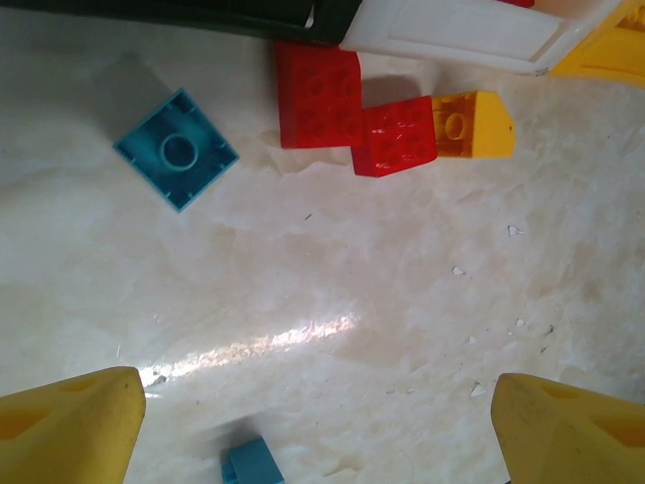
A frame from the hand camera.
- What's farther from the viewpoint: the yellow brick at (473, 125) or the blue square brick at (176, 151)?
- The yellow brick, it's more distant.
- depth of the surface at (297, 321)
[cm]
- Approximately 20.4 centimetres.
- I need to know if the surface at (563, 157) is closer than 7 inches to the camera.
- no
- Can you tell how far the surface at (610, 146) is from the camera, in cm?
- The camera is 29.0 centimetres from the surface at (610, 146).
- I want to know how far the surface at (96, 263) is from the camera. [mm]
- Approximately 158 millimetres.
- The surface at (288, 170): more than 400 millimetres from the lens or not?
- no
